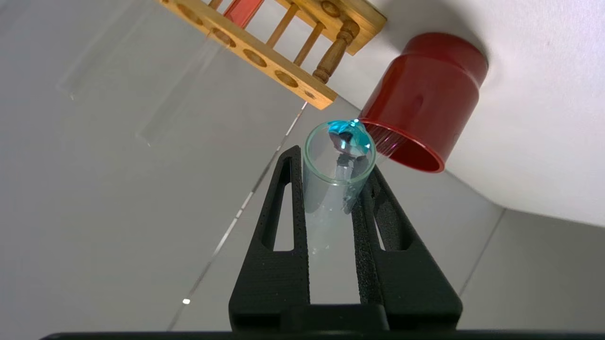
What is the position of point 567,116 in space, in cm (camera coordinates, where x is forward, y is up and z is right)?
(24.5, 4.1, 21.7)

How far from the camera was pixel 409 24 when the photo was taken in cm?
24.5

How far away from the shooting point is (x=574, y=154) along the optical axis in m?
0.283

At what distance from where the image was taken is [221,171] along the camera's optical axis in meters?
0.442

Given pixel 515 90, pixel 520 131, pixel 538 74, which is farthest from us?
pixel 520 131

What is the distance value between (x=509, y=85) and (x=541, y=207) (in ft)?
0.963

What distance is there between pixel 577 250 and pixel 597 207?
359 millimetres

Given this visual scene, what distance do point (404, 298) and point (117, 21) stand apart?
48.2 cm

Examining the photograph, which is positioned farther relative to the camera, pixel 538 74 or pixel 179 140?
pixel 179 140

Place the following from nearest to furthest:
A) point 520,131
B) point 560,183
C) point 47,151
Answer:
1. point 520,131
2. point 560,183
3. point 47,151

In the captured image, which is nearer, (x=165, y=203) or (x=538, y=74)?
(x=538, y=74)

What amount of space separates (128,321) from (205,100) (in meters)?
0.332

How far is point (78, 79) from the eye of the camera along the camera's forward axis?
39.5cm

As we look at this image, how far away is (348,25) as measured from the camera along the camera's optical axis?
0.261 meters

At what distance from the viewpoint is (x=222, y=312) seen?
45.7cm

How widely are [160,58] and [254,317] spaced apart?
43.3cm

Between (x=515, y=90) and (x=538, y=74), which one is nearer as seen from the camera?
(x=538, y=74)

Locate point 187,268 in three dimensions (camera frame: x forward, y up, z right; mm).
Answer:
(441, -147, -163)

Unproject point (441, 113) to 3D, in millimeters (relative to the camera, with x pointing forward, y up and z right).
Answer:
(221, 40, 103)

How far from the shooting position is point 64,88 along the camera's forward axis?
1.287 feet

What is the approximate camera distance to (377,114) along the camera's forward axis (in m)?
0.230

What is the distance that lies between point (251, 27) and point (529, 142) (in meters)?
0.359

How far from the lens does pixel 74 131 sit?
398mm
